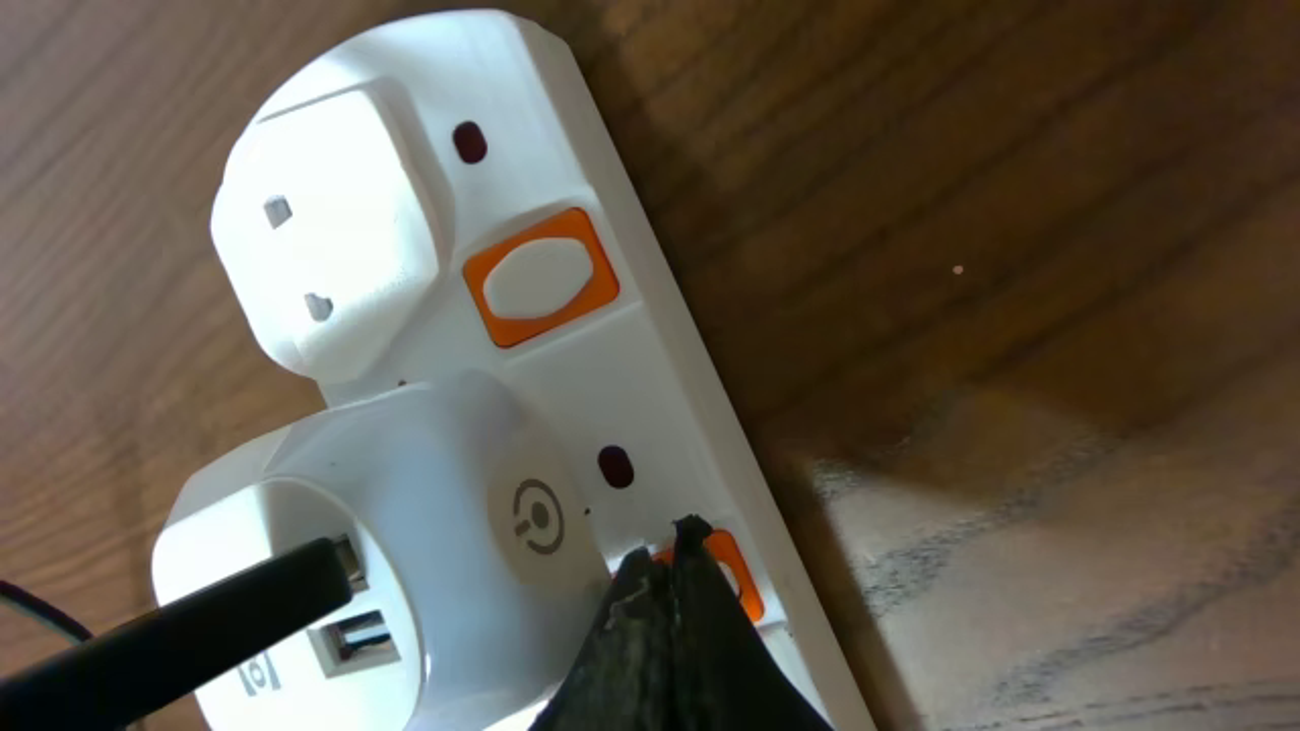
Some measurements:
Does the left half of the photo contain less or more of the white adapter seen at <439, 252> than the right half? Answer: more
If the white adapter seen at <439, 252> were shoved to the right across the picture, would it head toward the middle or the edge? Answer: the middle
